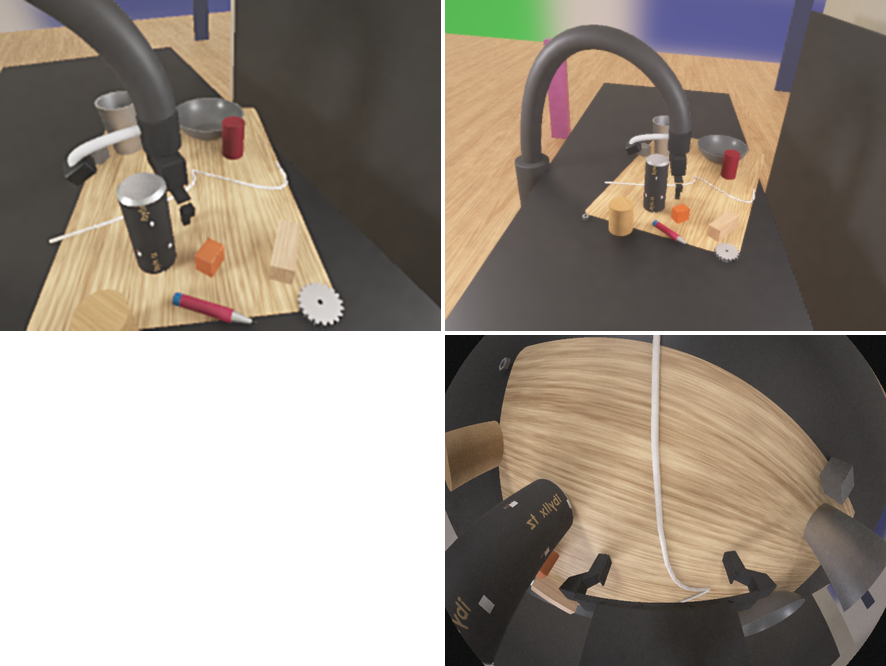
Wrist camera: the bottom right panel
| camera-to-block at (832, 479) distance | 78 mm |
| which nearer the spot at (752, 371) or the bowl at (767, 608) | the spot at (752, 371) |
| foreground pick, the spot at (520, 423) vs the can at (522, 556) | the can at (522, 556) |
